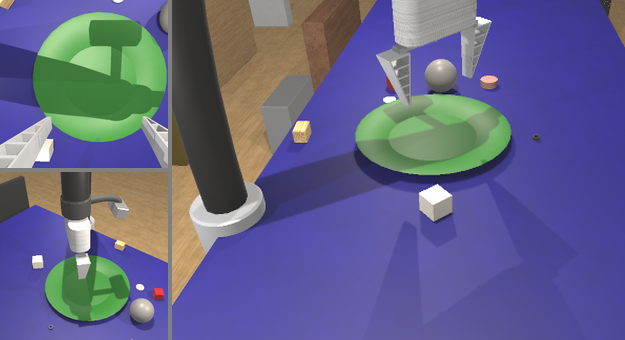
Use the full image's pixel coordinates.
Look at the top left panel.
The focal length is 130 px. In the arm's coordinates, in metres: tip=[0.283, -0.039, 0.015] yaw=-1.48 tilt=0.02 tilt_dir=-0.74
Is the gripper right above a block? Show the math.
Block: at (46, 151)
Spot straight below the gripper: (95, 95)
Offset right in the picture: about -0.092 m
Offset up in the picture: about -0.099 m
Picture right, in the arm's axes = (cos(yaw), sin(yaw)) = (cos(-1.48), sin(-1.48)) = (0.091, -0.996)
Picture up, in the arm's axes = (-sin(yaw), cos(yaw)) = (0.996, 0.091)
Move = offset right * picture right + offset up * picture up = -0.092 * (0.091, -0.996) + (-0.099) * (0.996, 0.091) = (-0.107, 0.083) m
Target = tip + move = (0.283, -0.039) + (-0.107, 0.083) = (0.176, 0.044) m
Length of the move = sqrt((-0.107)^2 + 0.083^2) = 0.135 m
Lined up (within 0.02 m)? 0.135 >= 0.02, so no
